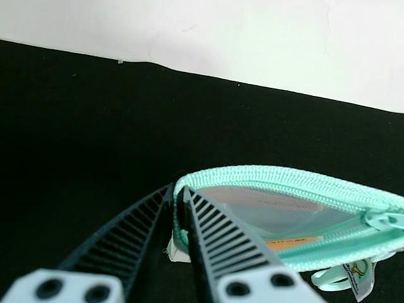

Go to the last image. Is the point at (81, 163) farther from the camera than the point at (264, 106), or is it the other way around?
point at (264, 106)
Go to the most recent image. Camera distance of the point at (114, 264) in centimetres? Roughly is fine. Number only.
9
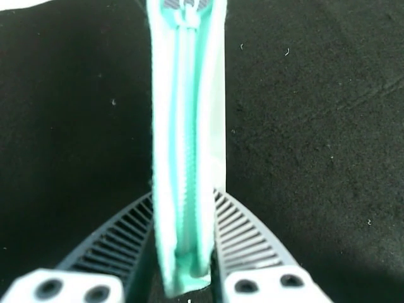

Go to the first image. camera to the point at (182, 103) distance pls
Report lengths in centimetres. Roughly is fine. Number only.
28
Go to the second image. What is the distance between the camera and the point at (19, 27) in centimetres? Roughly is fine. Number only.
39
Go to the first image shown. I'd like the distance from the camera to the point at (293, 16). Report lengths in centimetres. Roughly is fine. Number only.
30
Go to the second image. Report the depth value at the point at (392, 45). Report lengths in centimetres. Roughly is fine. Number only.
38
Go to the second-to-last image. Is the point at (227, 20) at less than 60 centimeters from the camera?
yes
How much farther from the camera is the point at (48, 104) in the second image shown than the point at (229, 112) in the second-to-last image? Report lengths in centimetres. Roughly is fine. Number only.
6
